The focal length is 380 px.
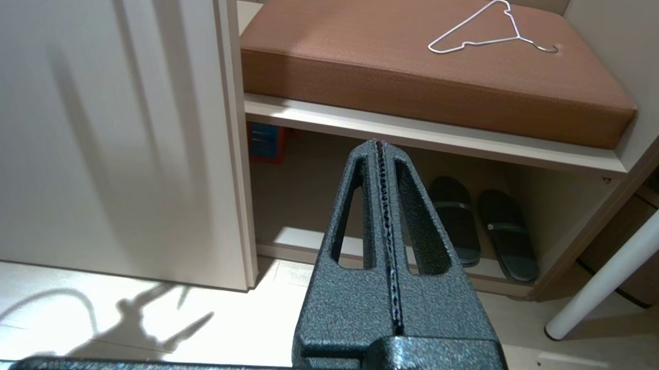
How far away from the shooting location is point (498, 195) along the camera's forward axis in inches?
39.37

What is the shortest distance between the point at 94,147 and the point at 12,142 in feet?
0.453

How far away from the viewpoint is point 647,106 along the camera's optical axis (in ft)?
1.959

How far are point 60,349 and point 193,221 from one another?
1.189 ft

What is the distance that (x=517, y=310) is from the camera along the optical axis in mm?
878

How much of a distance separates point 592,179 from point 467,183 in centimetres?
37.7

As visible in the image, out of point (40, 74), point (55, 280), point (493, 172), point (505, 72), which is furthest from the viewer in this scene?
point (493, 172)

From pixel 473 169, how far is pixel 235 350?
2.561ft

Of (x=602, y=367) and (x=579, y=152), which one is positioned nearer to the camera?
(x=579, y=152)

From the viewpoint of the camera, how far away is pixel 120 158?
2.043 feet

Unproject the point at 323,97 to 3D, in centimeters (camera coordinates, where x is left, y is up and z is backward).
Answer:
(1.2, 15.3, -66.6)

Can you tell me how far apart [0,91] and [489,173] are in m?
1.080

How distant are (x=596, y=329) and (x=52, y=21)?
117.6 centimetres

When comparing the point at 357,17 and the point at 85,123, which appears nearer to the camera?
the point at 85,123

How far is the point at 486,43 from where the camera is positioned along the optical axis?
27.91 inches

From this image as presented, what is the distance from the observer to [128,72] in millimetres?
513

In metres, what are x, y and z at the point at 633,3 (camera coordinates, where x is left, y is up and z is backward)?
(-0.546, 0.326, -0.664)

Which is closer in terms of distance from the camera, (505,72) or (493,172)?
(505,72)

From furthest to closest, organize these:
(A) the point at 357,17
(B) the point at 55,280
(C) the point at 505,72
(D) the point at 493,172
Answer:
(D) the point at 493,172 → (B) the point at 55,280 → (A) the point at 357,17 → (C) the point at 505,72

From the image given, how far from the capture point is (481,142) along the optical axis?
0.639 m

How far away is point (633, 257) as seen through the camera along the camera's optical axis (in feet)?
2.112

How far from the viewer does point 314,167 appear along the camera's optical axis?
3.546 ft

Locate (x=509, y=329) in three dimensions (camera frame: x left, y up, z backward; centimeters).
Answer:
(-39.7, -32.1, -84.4)
